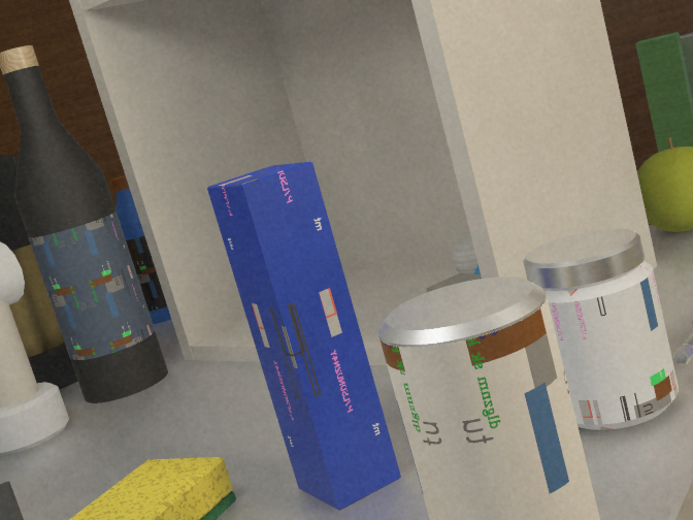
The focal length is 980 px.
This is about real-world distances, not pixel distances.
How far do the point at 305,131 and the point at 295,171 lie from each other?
50.4 cm

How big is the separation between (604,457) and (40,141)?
528 mm

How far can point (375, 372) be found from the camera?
0.711 m

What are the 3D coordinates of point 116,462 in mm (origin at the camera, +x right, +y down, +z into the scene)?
(-160, 140, 675)

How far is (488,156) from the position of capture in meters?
0.623

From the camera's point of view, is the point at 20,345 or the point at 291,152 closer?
the point at 20,345

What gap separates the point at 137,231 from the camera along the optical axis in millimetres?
1058

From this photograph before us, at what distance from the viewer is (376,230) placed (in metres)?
0.965

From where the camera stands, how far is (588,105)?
2.348 ft

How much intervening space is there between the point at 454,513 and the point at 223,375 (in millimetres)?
467

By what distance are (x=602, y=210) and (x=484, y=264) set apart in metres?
0.142

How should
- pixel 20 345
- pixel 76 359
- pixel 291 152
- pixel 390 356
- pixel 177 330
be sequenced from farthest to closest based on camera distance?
pixel 291 152 > pixel 177 330 > pixel 76 359 > pixel 20 345 > pixel 390 356

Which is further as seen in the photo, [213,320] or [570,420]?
[213,320]

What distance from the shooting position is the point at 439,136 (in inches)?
34.50

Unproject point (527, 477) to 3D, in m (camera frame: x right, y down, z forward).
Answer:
(0.066, 0.079, 0.357)

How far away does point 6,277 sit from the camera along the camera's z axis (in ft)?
2.486

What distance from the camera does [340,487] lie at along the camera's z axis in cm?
50.9
